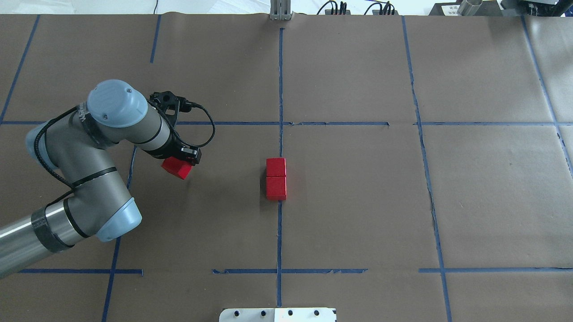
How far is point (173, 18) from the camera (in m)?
1.019
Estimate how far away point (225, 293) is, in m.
0.737
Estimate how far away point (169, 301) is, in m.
0.731
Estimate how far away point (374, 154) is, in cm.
86.5
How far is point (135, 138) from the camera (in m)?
0.553
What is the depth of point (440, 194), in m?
0.827
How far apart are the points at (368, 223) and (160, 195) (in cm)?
54.5
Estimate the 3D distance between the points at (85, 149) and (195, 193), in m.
0.345
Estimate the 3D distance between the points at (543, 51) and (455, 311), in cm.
85.8
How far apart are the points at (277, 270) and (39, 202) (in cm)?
63.8
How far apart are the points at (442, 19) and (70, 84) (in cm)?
119.0
